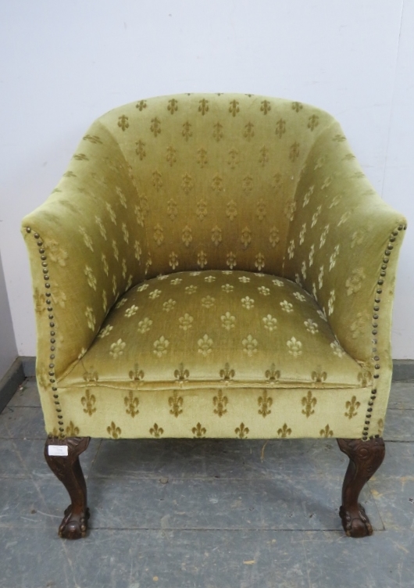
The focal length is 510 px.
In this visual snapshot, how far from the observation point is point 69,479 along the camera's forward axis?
3.60ft

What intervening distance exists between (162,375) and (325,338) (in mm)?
339

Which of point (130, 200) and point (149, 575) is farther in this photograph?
point (130, 200)

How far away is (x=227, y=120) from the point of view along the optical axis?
1.32 m

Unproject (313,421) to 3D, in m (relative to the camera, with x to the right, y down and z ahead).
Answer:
(0.22, 0.26, 1.02)

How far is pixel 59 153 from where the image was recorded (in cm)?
151

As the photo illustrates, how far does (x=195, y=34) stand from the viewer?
1372 mm

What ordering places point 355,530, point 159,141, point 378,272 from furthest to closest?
point 159,141 → point 355,530 → point 378,272

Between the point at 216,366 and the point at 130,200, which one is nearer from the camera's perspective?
the point at 216,366

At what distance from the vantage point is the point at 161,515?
1191 mm

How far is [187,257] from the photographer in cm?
137

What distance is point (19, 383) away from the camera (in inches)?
68.4

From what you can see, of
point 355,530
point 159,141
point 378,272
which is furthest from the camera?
point 159,141

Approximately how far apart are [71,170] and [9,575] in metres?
0.88

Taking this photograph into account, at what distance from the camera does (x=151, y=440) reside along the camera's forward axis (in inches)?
57.0

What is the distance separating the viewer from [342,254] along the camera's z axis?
101cm

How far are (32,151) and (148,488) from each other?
1.01 m

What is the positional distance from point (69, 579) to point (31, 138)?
1160 mm

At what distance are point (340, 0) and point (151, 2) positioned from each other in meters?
0.50

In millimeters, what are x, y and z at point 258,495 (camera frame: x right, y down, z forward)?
(129, 498, 1250)

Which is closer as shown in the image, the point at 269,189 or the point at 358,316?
the point at 358,316

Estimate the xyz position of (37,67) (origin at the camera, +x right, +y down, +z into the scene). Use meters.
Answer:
(-0.47, -0.63, 1.42)

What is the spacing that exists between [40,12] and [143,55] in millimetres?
294
